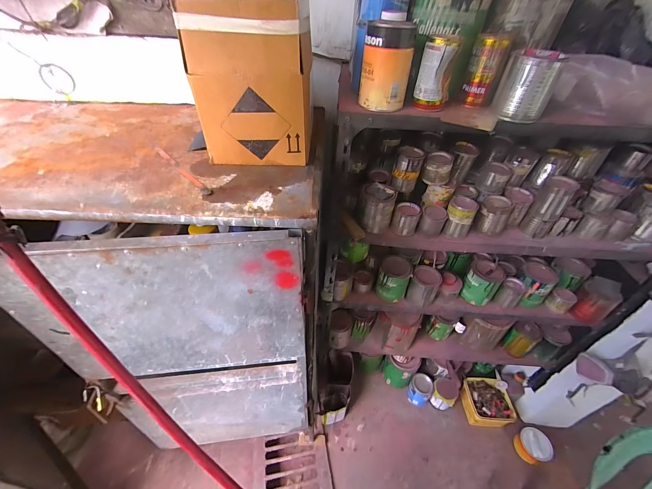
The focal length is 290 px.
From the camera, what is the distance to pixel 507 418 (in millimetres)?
1365

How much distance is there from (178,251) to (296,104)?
1.137 feet

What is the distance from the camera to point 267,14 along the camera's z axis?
1.526 ft

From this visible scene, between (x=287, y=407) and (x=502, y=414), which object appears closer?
(x=287, y=407)

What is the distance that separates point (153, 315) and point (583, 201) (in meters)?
1.224

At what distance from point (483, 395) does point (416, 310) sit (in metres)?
0.761

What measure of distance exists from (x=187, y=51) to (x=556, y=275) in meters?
1.263

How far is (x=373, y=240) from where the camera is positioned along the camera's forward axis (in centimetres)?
84.7

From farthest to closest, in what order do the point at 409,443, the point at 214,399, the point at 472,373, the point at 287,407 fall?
the point at 472,373 → the point at 409,443 → the point at 287,407 → the point at 214,399

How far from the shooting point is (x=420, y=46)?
0.587 metres

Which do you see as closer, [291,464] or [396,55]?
[396,55]

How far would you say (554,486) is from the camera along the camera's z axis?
122.3 centimetres

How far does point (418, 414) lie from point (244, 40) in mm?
1640

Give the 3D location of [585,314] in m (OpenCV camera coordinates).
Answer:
(0.943, 0.253, 1.036)

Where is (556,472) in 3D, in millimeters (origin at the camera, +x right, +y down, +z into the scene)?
(1005, 998, 1247)

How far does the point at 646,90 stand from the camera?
595 millimetres

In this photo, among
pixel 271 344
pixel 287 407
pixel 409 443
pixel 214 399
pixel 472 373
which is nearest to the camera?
pixel 271 344

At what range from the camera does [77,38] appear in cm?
88.1

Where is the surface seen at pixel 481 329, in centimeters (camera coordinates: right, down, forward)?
(63.3, 34.8, 116.5)

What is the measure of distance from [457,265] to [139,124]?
3.773ft

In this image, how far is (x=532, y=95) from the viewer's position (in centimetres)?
58.1

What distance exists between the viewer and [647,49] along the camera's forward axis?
25.55 inches
